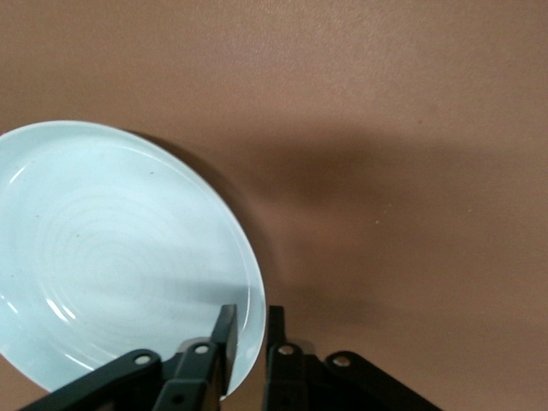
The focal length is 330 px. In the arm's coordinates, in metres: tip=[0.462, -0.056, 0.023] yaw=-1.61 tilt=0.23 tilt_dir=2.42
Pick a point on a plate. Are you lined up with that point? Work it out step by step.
Plate: at (124, 254)
Going straight down, the gripper lands at: (259, 310)
Offset right in the picture ≈ -0.081 m
Offset up in the picture ≈ 0.024 m
Picture right, in the arm's axes = (cos(yaw), sin(yaw)) = (cos(-1.61), sin(-1.61)) = (-0.039, -0.999)
Picture up, in the arm's axes = (-sin(yaw), cos(yaw)) = (0.999, -0.039)
Move = offset right × picture right + offset up × picture up = -0.081 × (-0.039, -0.999) + 0.024 × (0.999, -0.039) = (0.027, 0.080) m
New position = tip + move = (0.462, -0.056) + (0.027, 0.080) = (0.489, 0.024) m
Distance to move = √(0.027² + 0.080²) = 0.084 m
Lined up (within 0.02 m)? 0.084 ≥ 0.02, so no
